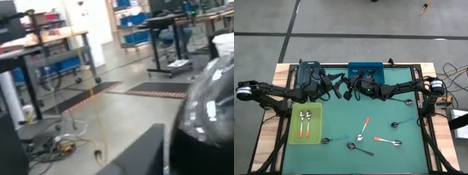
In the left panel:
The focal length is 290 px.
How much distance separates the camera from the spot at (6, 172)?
2.433 meters

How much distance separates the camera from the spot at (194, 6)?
5.181 meters

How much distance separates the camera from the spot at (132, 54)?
6.471 meters

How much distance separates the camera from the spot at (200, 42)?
5.027 meters

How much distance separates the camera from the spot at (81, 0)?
5.988 meters

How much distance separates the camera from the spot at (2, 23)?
3.125 meters

